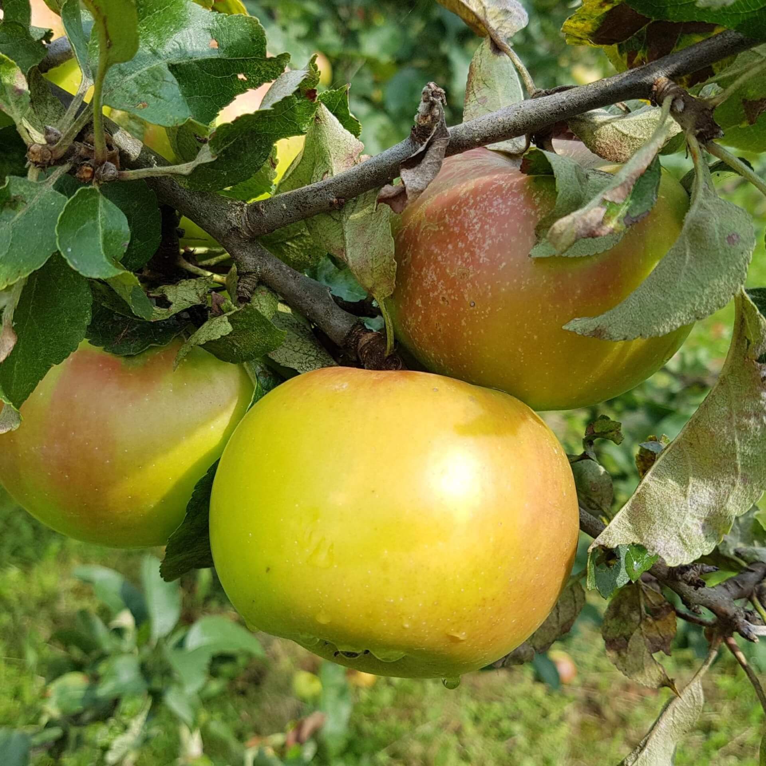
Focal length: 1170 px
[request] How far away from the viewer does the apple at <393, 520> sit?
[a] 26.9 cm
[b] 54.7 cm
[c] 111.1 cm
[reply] [a] 26.9 cm
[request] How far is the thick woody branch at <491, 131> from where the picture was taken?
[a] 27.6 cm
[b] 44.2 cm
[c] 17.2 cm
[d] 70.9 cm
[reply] [a] 27.6 cm
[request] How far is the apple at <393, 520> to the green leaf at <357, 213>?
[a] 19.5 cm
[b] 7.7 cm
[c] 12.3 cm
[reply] [b] 7.7 cm
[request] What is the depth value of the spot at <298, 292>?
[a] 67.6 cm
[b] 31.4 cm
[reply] [b] 31.4 cm
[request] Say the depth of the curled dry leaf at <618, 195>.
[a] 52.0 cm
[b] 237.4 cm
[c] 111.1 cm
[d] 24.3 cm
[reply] [d] 24.3 cm
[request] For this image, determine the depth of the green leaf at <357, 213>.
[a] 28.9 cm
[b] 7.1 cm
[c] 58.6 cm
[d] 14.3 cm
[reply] [a] 28.9 cm
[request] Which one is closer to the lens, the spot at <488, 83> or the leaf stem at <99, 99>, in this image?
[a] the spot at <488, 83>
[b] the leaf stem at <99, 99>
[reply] [b] the leaf stem at <99, 99>
